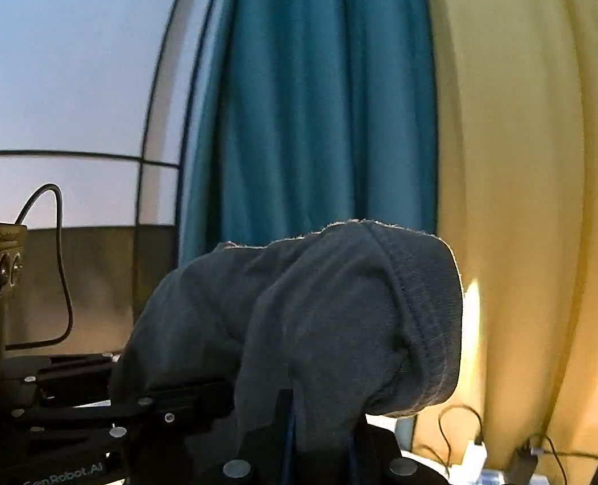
Prompt: Say the depth of the point at (437, 362).
Response: 8.6 cm.

Prompt: From the camera, how far is the point at (591, 212)?
Response: 36.5 cm.

Prompt: So how much further back is the point at (186, 24) than the point at (77, 260), then?
Response: 12.0 cm.

Prompt: How far do you reckon the point at (186, 24) is from the point at (77, 260)?
Response: 55.4 cm.

